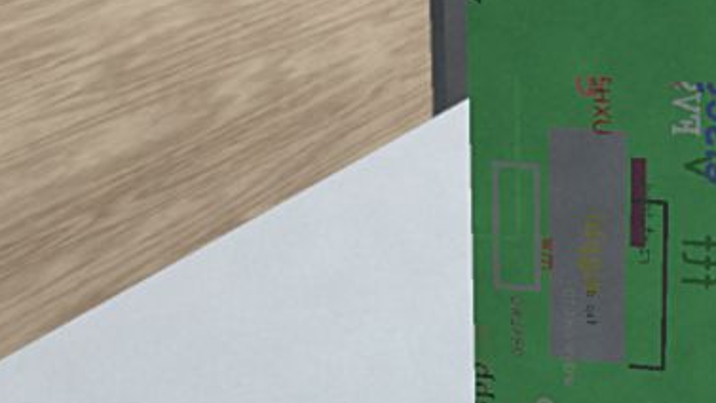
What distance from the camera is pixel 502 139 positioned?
38.5 cm

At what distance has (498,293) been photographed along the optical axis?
39.7cm

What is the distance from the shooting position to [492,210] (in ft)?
1.283

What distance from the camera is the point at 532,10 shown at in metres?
0.373

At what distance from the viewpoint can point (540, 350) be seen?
0.399m

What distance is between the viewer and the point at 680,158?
0.375m

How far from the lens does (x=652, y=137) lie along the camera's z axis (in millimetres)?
375
